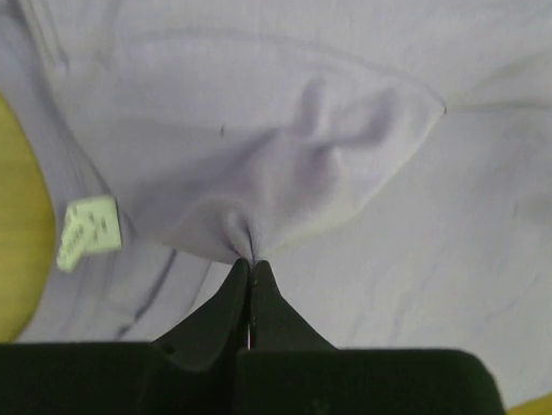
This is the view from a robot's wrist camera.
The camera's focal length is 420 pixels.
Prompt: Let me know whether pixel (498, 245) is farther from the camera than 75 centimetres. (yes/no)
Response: No.

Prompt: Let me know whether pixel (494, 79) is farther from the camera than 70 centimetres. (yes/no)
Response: No.

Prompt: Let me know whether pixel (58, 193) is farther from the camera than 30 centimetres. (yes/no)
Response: No.

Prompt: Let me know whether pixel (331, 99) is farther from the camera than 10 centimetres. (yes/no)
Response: Yes.

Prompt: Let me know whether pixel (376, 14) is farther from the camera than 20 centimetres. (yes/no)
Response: Yes.

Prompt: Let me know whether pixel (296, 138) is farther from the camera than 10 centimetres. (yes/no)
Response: Yes.

